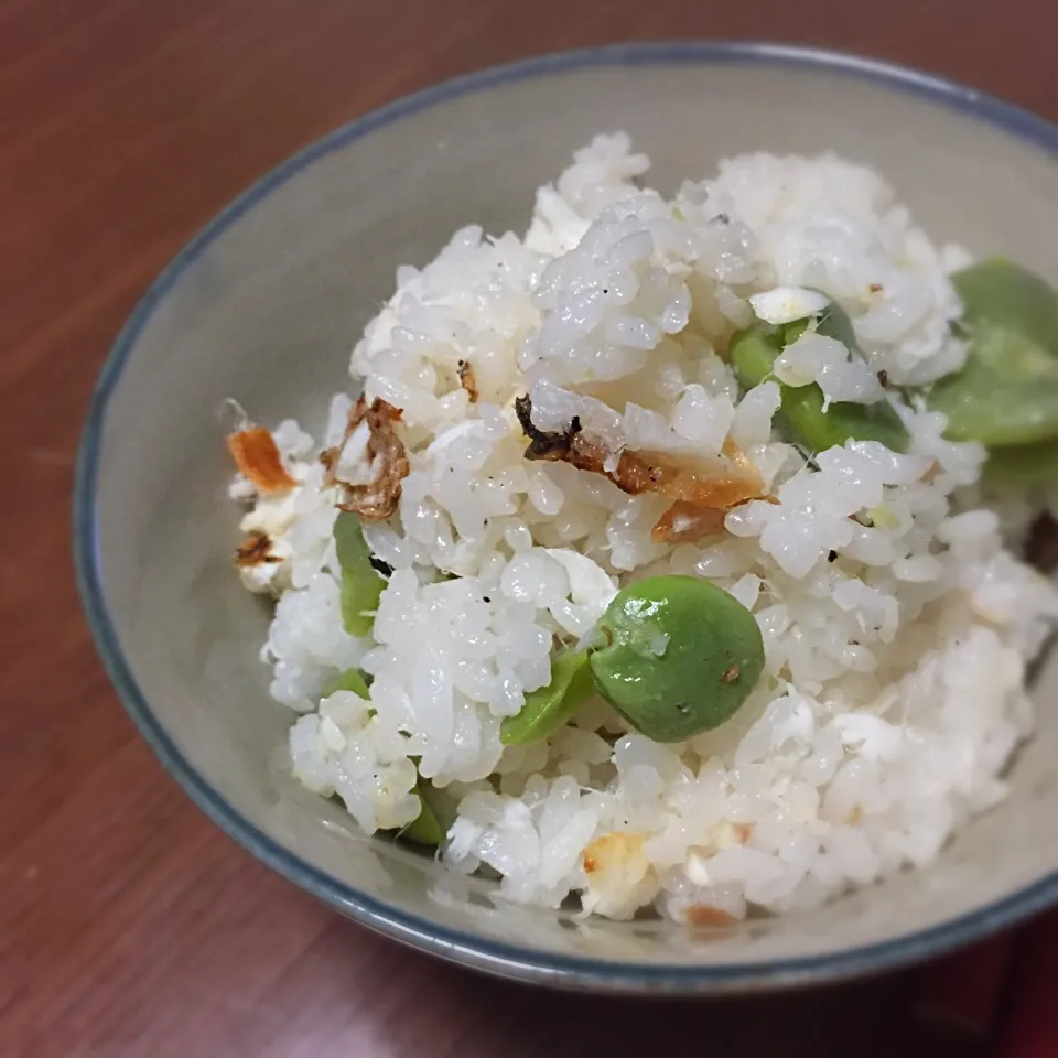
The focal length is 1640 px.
Q: What depth would a depth sensor at the camera report for the green fava bean at (677, 656)?
A: 19.6 cm
Q: Does a 0.9 cm opening suffice to grasp the green fava bean at (677, 656) across its width?
A: No
